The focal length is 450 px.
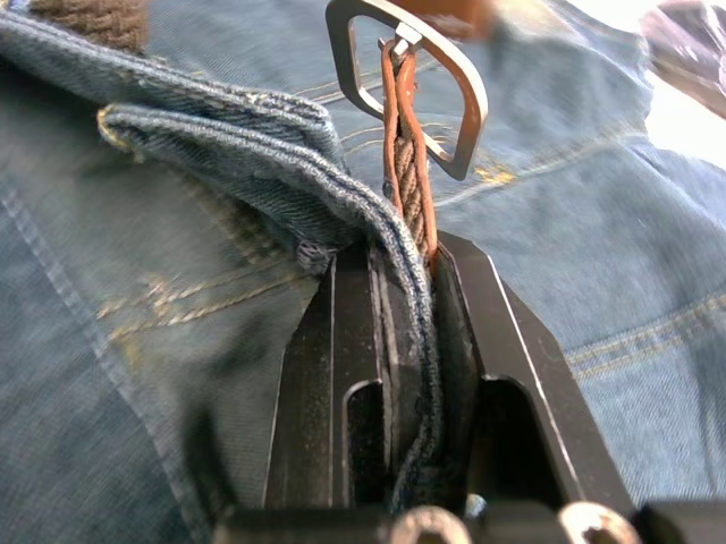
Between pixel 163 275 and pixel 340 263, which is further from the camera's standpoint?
pixel 163 275

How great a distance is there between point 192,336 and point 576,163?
0.535ft

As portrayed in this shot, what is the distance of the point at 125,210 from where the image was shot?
13.4 cm

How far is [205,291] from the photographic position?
120 mm

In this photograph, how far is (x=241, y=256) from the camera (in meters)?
0.13

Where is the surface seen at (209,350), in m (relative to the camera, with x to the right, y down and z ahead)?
(-0.038, 0.021, 0.110)

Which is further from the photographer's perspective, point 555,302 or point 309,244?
point 555,302

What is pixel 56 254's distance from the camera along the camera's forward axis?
0.12 metres

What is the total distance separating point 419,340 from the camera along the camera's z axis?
0.07 metres

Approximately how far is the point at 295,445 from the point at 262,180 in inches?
2.15

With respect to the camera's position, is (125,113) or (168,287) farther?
(168,287)

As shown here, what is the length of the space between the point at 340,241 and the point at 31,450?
0.08 metres

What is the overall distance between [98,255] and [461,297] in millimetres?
106

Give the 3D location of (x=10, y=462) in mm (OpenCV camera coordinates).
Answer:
(-77, 43, 96)

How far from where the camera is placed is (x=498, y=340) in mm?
62

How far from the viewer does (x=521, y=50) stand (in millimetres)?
230

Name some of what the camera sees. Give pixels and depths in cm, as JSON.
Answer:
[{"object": "buckle", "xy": [470, 95], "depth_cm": 10.1}]

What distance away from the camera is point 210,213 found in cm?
13.7
